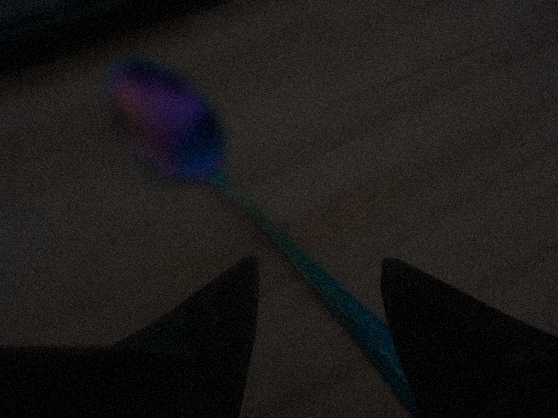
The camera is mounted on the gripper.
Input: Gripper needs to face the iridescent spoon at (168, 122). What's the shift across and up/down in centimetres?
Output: Translate 6.4 cm left and 3.6 cm up.
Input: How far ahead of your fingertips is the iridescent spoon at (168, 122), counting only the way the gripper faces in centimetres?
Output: Looks like 7.2 cm.
